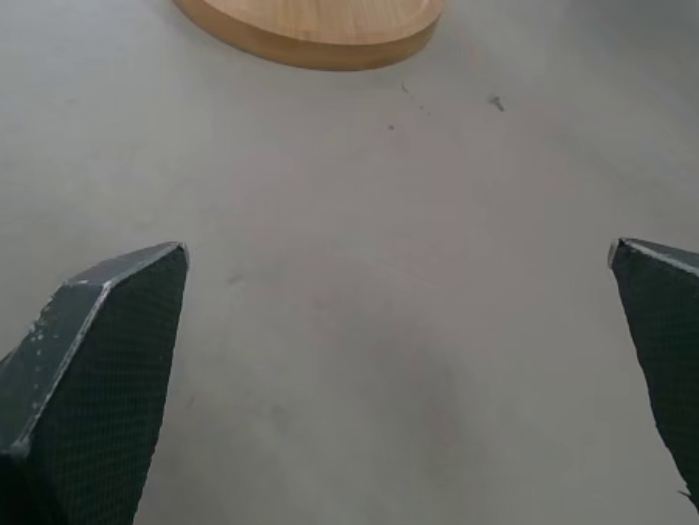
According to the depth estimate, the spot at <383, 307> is 16.2 cm from the camera.
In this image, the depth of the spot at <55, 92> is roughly 18.3 cm.
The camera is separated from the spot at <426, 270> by 17.4 cm.
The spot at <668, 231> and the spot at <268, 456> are 15.7 cm apart.
